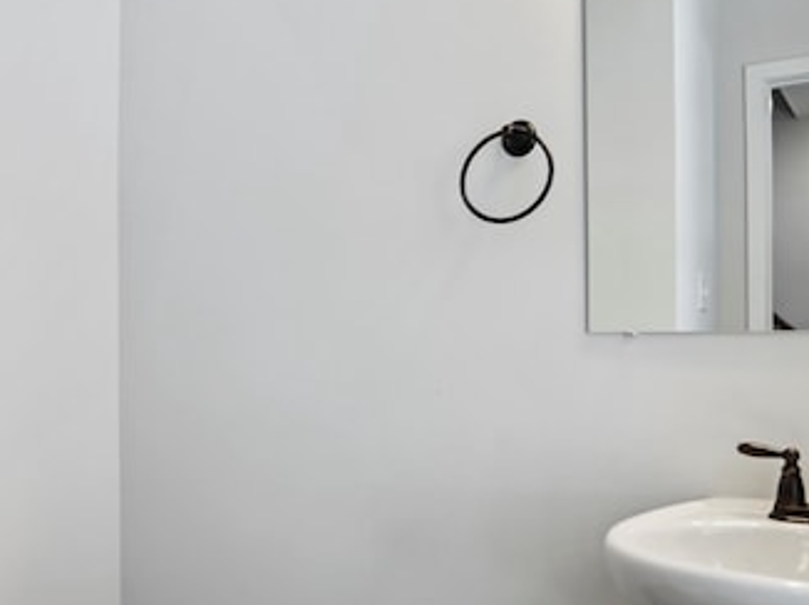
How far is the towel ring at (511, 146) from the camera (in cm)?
153.5
